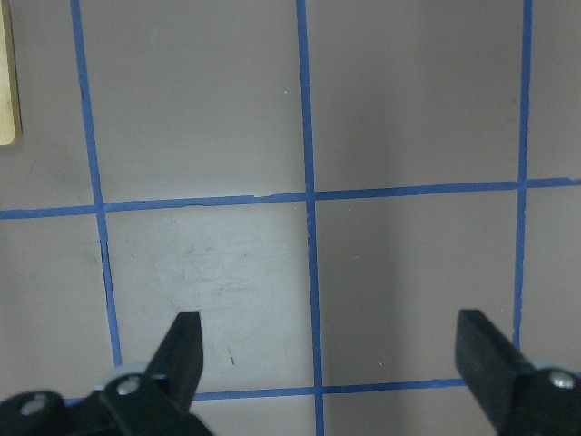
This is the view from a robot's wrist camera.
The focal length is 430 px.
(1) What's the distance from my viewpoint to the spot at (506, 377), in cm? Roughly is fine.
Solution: 11cm
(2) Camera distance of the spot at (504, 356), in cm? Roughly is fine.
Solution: 11cm
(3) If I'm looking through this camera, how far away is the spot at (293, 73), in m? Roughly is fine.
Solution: 0.47m
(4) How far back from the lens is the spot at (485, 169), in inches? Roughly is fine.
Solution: 19in
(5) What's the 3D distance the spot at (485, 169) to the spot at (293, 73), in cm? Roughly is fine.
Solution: 24cm
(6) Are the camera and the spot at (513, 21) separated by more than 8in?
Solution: Yes
